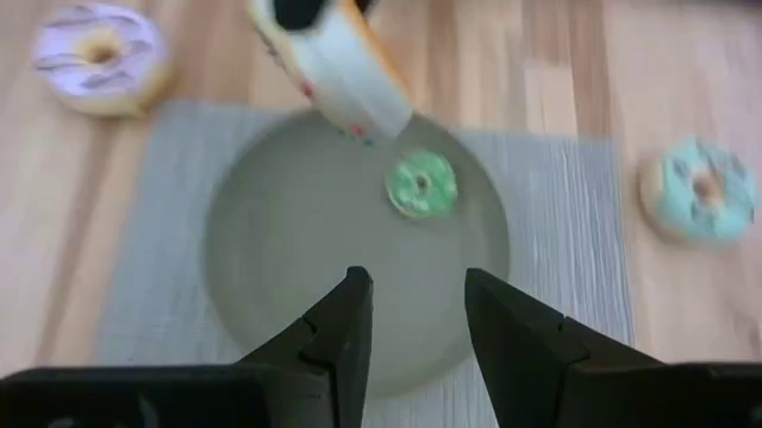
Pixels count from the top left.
<question>is the green donut at pixel <422, 186> thinner than 3 centimetres across</question>
<answer>no</answer>
<question>I'd like the distance from the camera to the green donut at pixel <422, 186>. Answer in a sentence.</question>
<answer>The photo places the green donut at pixel <422, 186> at a depth of 26.7 centimetres.</answer>
